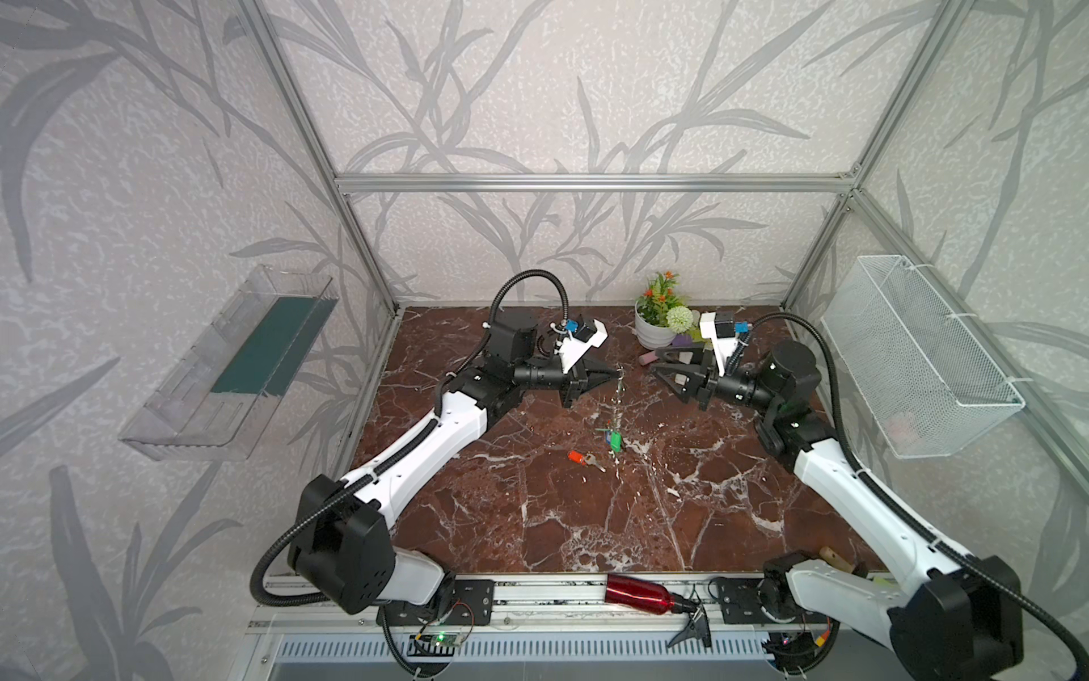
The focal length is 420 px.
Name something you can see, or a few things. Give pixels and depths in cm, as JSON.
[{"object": "white wire mesh basket", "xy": [926, 383], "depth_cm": 65.2}]
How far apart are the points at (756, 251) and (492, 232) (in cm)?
72.6
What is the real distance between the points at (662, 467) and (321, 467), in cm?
76.6
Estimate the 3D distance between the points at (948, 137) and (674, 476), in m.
0.826
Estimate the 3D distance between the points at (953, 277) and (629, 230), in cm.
66.5
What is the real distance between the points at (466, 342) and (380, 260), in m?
0.325
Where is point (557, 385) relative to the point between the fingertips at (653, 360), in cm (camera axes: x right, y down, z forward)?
-15.6, 3.9, -1.7
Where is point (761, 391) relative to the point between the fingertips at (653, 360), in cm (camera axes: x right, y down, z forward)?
14.8, 4.3, -6.3
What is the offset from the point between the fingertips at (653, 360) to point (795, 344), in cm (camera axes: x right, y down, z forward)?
17.8, -2.8, -10.3
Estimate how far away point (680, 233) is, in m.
1.113
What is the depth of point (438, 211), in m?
1.049
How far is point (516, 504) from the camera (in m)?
0.868
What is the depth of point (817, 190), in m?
0.999
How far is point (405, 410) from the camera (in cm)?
101.8
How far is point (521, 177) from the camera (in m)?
0.978
